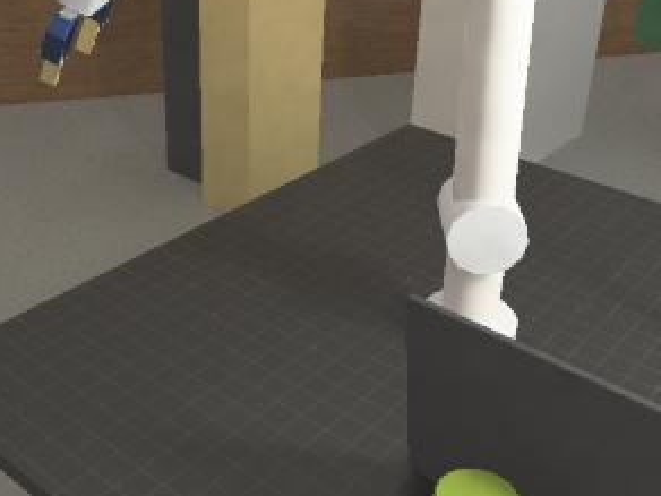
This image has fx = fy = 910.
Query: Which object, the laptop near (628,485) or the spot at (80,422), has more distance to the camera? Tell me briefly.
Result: The spot at (80,422), by depth.
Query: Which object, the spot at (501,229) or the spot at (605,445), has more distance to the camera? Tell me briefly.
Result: The spot at (501,229), by depth.
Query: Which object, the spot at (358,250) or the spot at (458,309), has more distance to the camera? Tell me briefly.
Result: The spot at (358,250), by depth.
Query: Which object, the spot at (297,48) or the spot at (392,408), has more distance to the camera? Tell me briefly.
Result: The spot at (297,48), by depth.
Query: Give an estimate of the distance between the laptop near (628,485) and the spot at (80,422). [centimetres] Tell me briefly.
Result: About 56.4 cm, straight-line.
